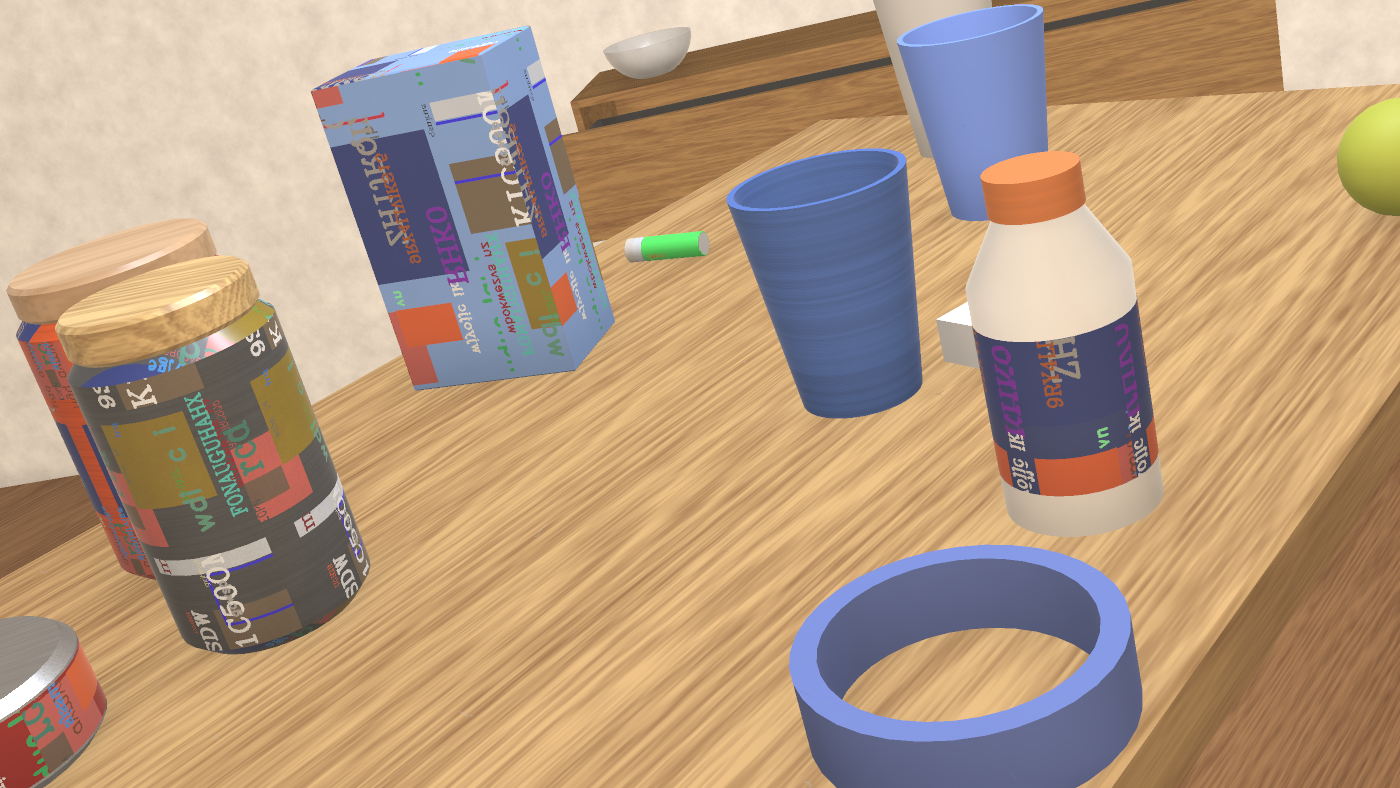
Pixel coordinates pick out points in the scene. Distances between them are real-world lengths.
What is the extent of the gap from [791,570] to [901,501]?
5.2 centimetres

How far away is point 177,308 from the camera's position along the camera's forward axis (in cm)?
48.7

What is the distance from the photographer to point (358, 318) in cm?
315.2

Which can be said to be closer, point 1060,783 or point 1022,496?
point 1060,783

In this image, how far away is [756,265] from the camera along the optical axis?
1.901 feet

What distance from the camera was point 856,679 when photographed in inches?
16.80

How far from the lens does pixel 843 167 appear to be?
0.609 metres

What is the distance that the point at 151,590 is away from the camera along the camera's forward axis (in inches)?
23.92

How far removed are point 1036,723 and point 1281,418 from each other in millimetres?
208

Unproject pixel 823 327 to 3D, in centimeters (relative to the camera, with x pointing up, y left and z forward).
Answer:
(2.6, -4.8, 57.4)

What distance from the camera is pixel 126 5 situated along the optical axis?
2938 millimetres

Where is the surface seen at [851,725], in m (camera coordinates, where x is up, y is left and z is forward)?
(-0.083, -0.038, 0.367)

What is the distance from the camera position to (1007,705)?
1.308 feet

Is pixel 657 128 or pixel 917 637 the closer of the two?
pixel 917 637

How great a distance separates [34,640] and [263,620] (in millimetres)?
76

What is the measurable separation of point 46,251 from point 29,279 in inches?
113.25

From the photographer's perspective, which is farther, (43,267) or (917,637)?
(43,267)
